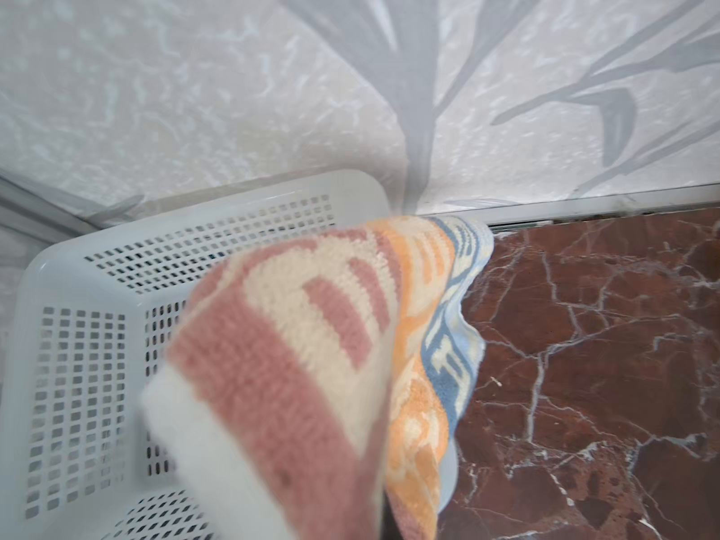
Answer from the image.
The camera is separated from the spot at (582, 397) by 0.32 m.
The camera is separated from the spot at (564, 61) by 0.22 m.
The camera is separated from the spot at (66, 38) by 0.16 m.
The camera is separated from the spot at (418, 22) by 0.18 m.
